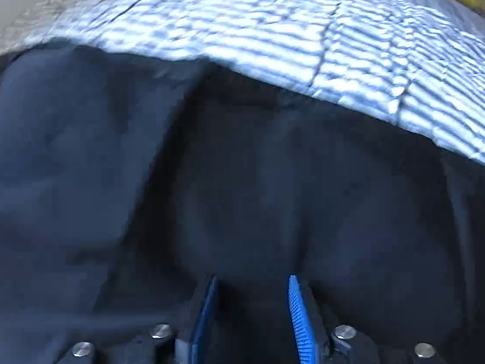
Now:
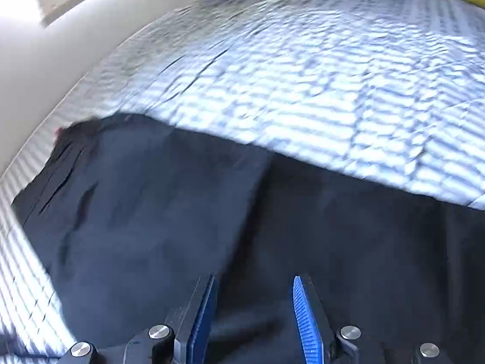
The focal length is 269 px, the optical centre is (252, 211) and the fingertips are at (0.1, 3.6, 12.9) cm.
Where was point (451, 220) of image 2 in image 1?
[451, 171]
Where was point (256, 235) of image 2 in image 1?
[183, 163]
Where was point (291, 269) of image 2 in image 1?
[241, 215]
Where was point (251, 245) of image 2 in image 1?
[176, 176]
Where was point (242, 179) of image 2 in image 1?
[164, 95]
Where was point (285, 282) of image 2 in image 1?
[234, 234]
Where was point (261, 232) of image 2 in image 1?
[191, 158]
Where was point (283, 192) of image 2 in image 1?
[223, 111]
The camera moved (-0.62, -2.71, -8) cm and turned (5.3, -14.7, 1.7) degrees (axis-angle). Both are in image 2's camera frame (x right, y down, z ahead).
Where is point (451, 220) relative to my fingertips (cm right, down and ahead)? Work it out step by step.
Same point in image 1: (451, 171)
Lens distortion: large, but it mostly cancels out here
Without the rotation = (451, 171) rotated by (-5.3, 14.7, -1.7) degrees = (581, 180)
Shift in x = 581 - 451 = 130 px
Pixels from centre = 581 - 252 = 329 px
Depth = (focal length * move right - pixels from centre * move ahead) / shift = (269 * (-0.62) - 329 * (-8)) / 130 = (-166.78 - (-2632)) / 130 = 2465.22 / 130 = 19.0 cm
Right of the camera ≈ 17.6 cm
Down from the camera ≈ 0.8 cm
Offset = (right, down, depth) - fingertips = (17.6, 0.8, 19.0) - (0.1, 3.6, 12.9) = (17.5, -2.8, 6.1) cm
Would the fingertips close on that exact spot? no
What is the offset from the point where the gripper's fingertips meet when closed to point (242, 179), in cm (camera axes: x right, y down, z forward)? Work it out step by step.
Same point in image 1: (164, 95)
Lens distortion: too large to triangulate
Depth ≈ 25.5 cm
Right of the camera = (x - centre x) * depth / focal length = (242 - 252) * 25.5 / 269 = -0.9 cm
Down from the camera = (y - centre y) * depth / focal length = (179 - 211) * 25.5 / 269 = -3.0 cm
Offset = (right, down, depth) - fingertips = (-0.9, -3.0, 25.5) - (0.1, 3.6, 12.9) = (-1.0, -6.6, 12.6) cm
Would the fingertips close on that exact spot? no
